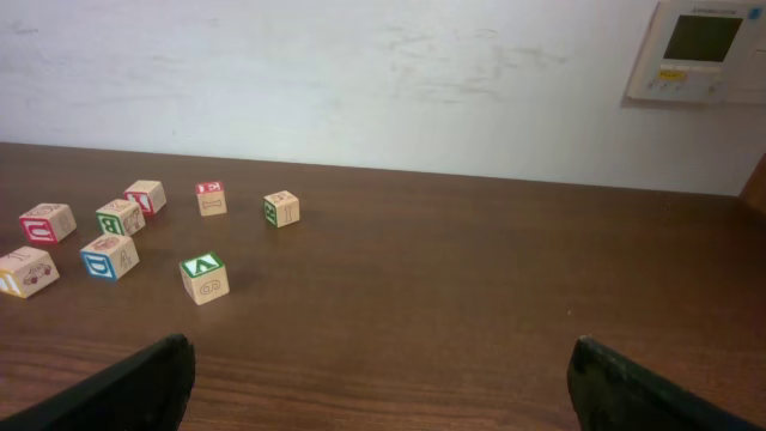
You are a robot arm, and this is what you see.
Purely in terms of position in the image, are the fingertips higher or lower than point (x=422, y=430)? Higher.
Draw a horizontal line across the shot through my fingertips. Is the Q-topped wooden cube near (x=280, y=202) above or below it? Above.
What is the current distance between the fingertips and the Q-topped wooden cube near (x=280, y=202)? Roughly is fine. Roughly 37 cm.
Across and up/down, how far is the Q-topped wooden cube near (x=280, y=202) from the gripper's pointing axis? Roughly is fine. Left 12 cm, down 10 cm.
